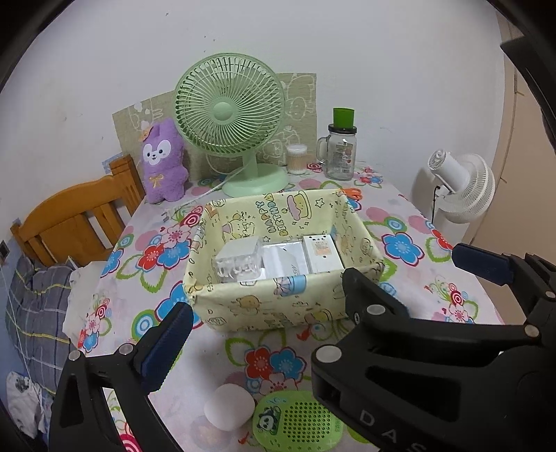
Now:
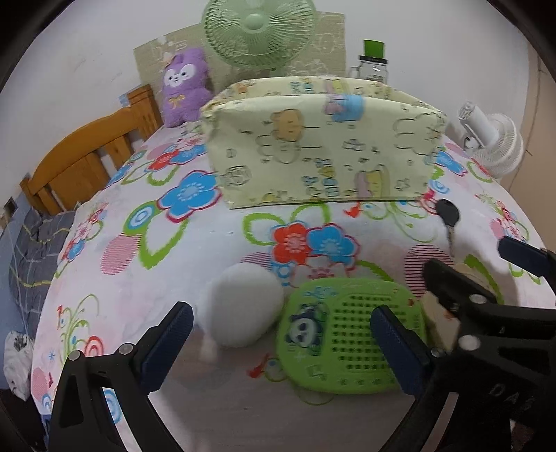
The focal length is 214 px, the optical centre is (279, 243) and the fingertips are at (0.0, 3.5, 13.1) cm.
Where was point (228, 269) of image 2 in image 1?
[217, 389]
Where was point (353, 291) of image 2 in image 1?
[297, 399]
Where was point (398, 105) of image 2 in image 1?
[336, 274]
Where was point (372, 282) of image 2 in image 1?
[310, 392]
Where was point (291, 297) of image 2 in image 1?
[259, 403]
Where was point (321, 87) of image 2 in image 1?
[284, 204]
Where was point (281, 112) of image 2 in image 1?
[243, 297]
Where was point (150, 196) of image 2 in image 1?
[148, 303]
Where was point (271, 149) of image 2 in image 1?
[239, 310]
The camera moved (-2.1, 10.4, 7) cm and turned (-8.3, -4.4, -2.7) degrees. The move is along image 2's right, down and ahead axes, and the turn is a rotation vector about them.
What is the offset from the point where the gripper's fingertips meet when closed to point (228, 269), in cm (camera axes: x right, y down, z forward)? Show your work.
Match in image 1: (217, 389)
Lens distortion: too large to triangulate
Estimated depth ≈ 13.4 cm
Right of the camera = (x − centre x) × depth / focal length = (228 − 279) × 13.4 / 214 = -3.2 cm
Down from the camera = (y − centre y) × depth / focal length = (269 − 243) × 13.4 / 214 = 1.6 cm
From the fingertips = (right, down, depth) − fingertips = (-3.2, 1.6, 13.4) − (0.0, 3.5, 13.1) = (-3.2, -1.9, 0.3) cm
Between the fingers? maybe
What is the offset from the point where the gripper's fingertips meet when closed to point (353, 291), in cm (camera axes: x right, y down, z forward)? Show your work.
Match in image 1: (297, 399)
Lens distortion: too large to triangulate
Estimated depth ≈ 12.6 cm
Right of the camera ≈ 4.6 cm
Down from the camera ≈ 3.0 cm
From the fingertips = (right, down, depth) − fingertips = (4.6, 3.0, 12.6) − (0.0, 3.5, 13.1) = (4.6, -0.5, -0.5) cm
Between the fingers? maybe
